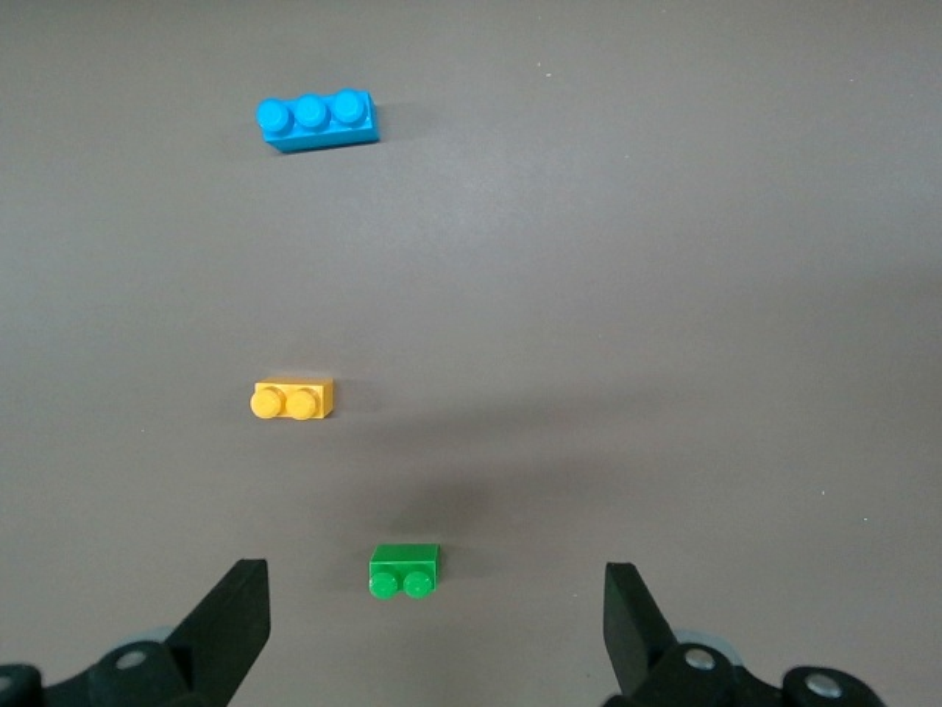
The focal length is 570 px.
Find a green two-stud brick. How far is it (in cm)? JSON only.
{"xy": [404, 572], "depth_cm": 53.3}
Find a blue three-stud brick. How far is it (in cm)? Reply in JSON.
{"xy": [317, 120], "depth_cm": 47.6}
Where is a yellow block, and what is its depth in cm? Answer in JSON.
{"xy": [292, 399], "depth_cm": 50.5}
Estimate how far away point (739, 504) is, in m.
0.569
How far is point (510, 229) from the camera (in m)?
0.530
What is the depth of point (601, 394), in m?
0.553
